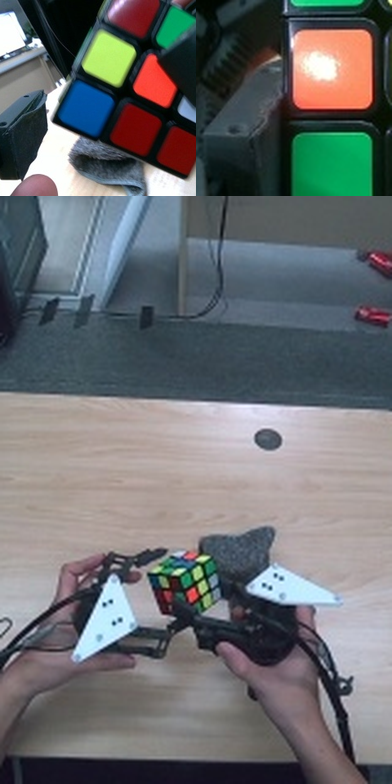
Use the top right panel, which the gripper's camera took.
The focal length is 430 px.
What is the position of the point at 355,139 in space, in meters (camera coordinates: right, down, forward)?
(0.011, 0.007, 0.078)

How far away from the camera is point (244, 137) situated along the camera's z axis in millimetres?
67

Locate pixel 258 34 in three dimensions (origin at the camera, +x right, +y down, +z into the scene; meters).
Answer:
(-0.012, -0.023, 0.158)

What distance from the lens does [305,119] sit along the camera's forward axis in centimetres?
8.1

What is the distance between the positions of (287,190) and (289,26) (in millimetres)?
30

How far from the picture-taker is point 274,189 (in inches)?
3.03

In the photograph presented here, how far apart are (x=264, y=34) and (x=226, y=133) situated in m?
0.094

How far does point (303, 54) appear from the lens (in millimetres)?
81

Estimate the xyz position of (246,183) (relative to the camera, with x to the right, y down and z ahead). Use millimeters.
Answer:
(-7, 13, 70)

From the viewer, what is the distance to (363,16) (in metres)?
0.077

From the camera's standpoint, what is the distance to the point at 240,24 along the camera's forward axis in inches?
6.14

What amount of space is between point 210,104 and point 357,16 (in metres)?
0.082

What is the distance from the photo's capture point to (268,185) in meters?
0.074

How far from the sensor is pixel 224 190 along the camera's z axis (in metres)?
0.069

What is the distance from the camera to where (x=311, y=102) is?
0.080 metres
